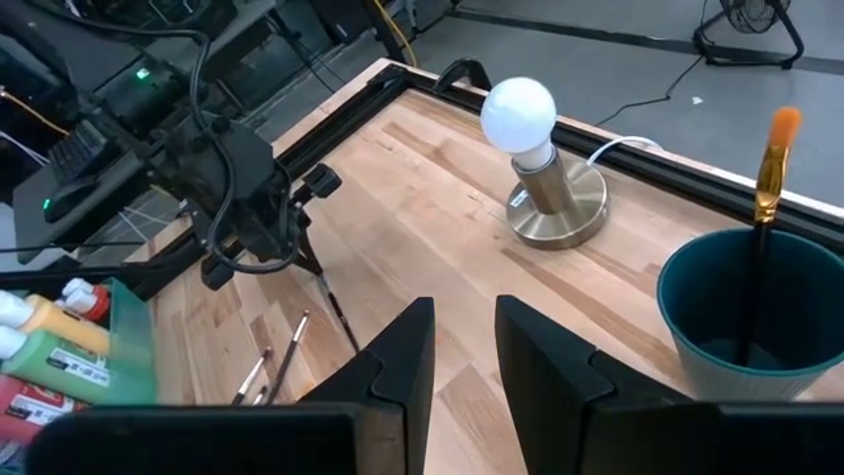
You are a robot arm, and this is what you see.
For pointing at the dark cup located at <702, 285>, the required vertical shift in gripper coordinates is down.
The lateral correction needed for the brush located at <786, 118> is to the right.
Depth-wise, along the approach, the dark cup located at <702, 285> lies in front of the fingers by 128 mm.
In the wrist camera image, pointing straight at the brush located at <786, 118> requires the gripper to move up.
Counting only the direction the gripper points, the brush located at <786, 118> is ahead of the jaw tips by 106 mm.
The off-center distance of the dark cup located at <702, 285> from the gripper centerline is 149 mm right.
